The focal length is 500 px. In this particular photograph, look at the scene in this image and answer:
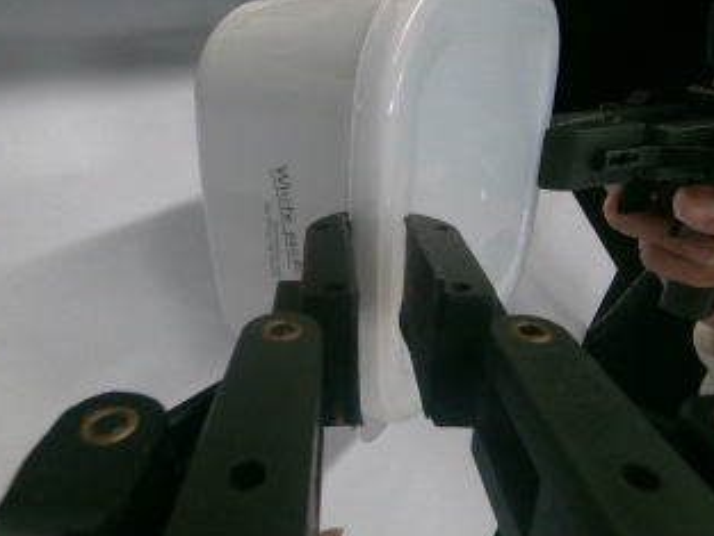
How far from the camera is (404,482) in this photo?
224mm

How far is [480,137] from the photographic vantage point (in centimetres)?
17.7

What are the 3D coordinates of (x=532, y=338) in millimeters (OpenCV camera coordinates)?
(26, 10, 74)

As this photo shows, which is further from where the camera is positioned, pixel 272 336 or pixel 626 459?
pixel 272 336

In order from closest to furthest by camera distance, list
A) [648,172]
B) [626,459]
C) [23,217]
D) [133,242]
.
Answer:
[626,459] → [23,217] → [133,242] → [648,172]

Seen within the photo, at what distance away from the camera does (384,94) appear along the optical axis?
10.6cm

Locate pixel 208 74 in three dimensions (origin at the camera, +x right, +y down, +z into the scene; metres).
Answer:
(-0.044, -0.057, 0.145)

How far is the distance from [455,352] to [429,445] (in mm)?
177

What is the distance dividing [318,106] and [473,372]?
0.074 meters

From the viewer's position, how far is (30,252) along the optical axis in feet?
0.498

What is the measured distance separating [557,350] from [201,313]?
0.143 meters

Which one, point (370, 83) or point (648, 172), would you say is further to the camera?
point (648, 172)

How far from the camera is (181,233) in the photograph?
0.625ft

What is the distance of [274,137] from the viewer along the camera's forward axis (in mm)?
134

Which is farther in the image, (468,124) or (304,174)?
(468,124)

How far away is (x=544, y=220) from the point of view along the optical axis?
0.441 m

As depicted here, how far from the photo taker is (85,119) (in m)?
0.180

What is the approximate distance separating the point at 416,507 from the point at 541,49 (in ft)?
0.643

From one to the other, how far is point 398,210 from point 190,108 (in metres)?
0.142

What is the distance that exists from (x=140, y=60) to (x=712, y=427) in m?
0.226

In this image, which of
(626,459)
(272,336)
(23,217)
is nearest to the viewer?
(626,459)

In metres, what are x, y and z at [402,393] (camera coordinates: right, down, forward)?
(0.013, 0.035, 0.139)

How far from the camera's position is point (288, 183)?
0.136 meters
